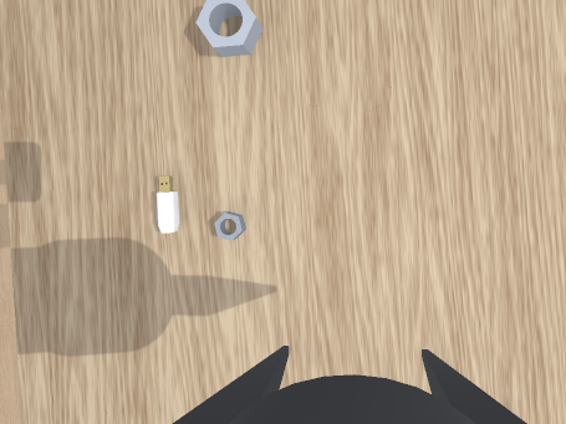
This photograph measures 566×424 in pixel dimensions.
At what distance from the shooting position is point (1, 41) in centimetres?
31.1

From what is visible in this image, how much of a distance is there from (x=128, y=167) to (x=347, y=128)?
176mm

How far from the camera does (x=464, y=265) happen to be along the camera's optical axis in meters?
0.254

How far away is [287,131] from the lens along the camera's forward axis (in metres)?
0.272

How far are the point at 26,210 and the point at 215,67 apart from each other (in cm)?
19.0

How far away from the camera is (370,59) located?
253mm

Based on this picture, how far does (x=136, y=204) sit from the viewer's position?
0.302 m

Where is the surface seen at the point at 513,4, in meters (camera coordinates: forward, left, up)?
(0.226, -0.175, 0.158)

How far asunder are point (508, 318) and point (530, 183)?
0.346 ft

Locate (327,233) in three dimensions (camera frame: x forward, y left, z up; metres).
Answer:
(0.273, -0.037, -0.016)

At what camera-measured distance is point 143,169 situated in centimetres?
29.8

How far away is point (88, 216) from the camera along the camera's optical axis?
0.311 meters

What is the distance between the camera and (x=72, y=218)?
0.314 m
